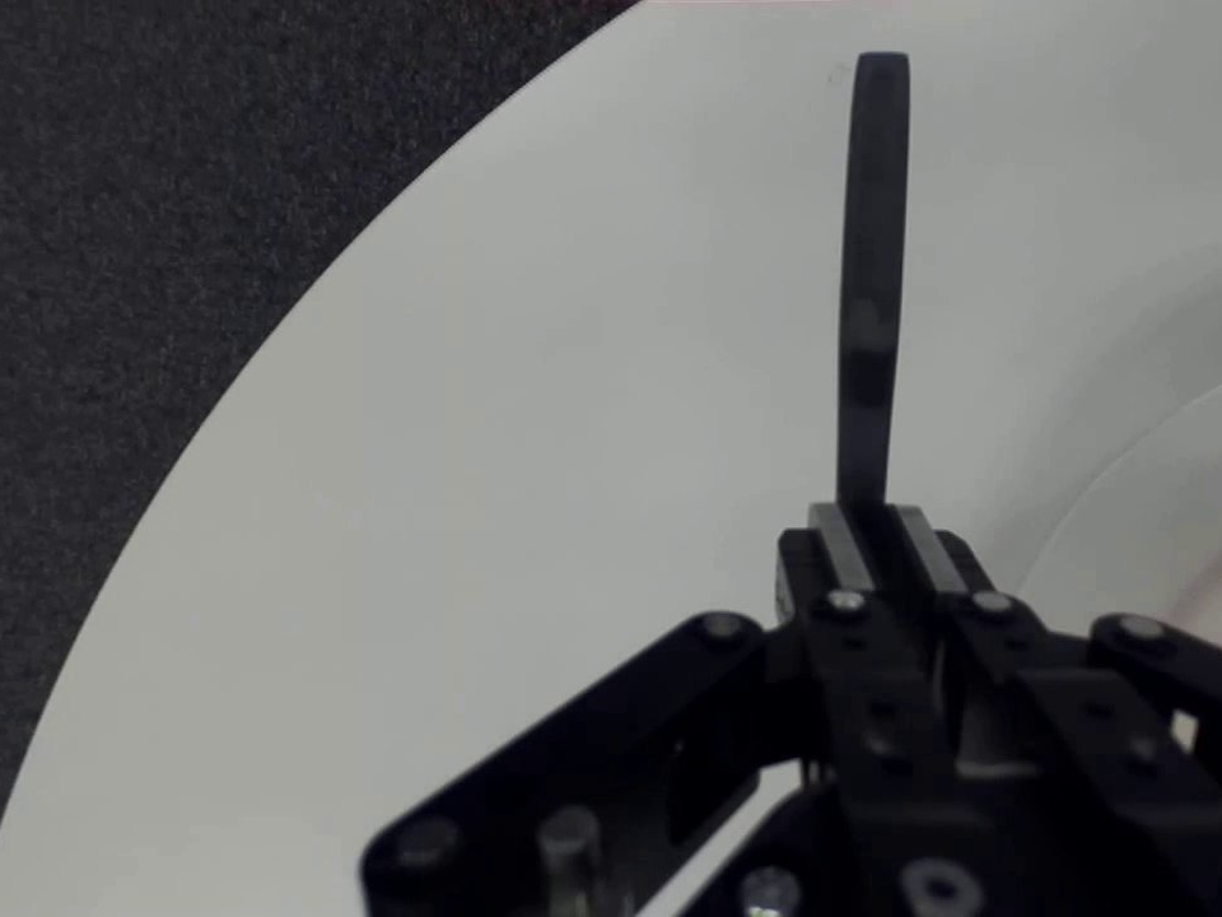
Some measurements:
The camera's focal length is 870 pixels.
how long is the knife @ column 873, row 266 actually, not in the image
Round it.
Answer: Roughly 8 centimeters.
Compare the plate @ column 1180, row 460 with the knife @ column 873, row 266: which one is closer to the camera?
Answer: The knife.
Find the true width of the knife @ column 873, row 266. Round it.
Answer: Roughly 1 centimeter.
